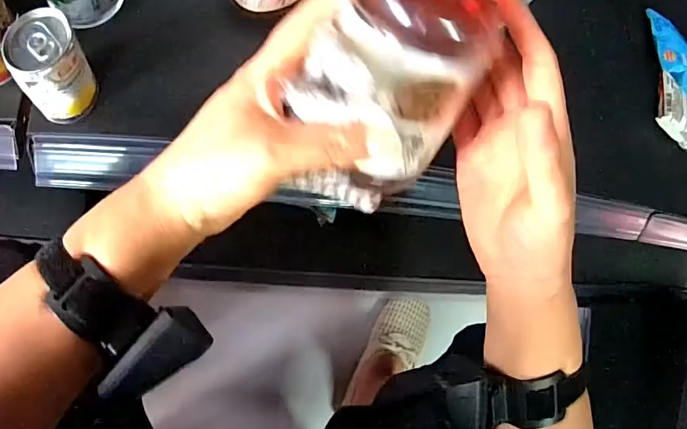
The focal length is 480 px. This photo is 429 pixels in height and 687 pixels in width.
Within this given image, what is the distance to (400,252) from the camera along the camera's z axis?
0.798 meters

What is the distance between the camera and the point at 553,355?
273mm

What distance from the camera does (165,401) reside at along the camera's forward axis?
0.669 meters

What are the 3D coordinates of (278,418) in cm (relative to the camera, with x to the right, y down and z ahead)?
(-10.4, 34.4, 75.9)

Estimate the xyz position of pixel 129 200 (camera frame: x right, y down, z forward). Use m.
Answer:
(-0.108, -0.008, 0.228)

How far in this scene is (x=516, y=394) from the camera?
0.280 meters

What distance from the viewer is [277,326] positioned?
0.751 metres

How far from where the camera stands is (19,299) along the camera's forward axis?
21.0cm

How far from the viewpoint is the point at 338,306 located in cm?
79.3

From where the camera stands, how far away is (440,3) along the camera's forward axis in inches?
7.71

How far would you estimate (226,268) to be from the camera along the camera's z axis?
2.309 ft

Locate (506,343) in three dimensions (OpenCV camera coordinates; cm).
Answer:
(10.5, 7.9, 28.5)
